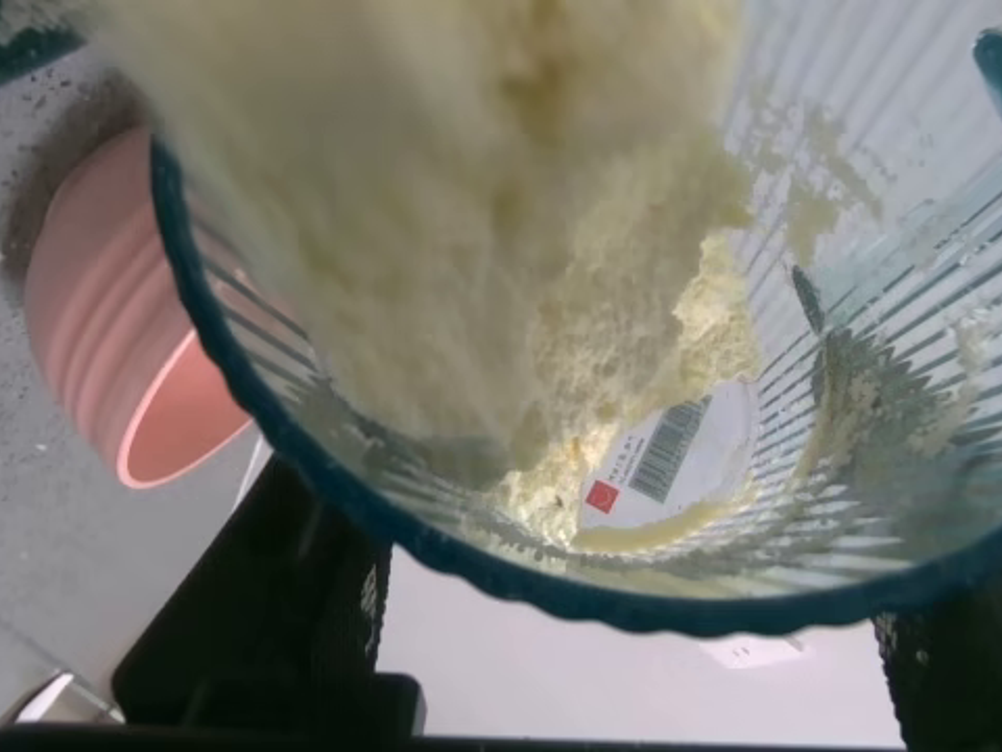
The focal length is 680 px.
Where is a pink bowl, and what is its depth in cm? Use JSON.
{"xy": [136, 385], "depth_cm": 18.0}
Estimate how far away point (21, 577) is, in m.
0.411
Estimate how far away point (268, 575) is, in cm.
7.7
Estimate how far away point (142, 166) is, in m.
0.188
